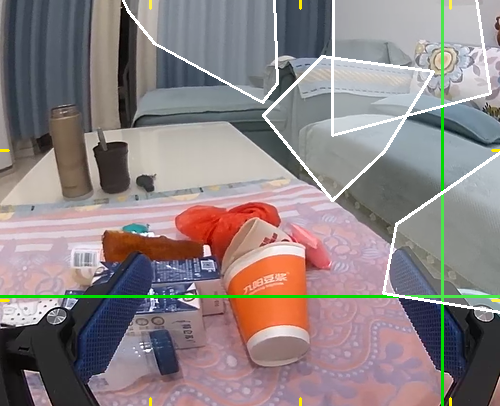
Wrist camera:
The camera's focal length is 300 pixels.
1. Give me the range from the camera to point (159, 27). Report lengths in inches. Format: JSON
{"result_in": 75.6}
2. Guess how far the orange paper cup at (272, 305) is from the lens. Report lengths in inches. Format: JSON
{"result_in": 9.8}
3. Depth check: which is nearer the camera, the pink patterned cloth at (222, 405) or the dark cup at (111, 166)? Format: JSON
{"result": "pink patterned cloth"}
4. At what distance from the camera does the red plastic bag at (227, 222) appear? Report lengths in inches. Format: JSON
{"result_in": 13.7}
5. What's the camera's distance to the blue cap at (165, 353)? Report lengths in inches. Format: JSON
{"result_in": 8.2}
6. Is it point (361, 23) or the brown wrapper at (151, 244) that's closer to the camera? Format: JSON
{"result": "brown wrapper at (151, 244)"}
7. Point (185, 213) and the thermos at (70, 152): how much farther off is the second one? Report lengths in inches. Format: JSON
{"result_in": 4.0}
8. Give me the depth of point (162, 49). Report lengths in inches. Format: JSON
{"result_in": 79.0}
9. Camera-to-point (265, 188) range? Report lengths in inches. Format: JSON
{"result_in": 23.1}
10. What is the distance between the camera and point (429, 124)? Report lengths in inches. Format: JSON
{"result_in": 38.4}
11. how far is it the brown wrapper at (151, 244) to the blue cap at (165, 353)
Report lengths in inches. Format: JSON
{"result_in": 4.6}
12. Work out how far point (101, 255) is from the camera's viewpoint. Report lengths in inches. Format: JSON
{"result_in": 12.2}
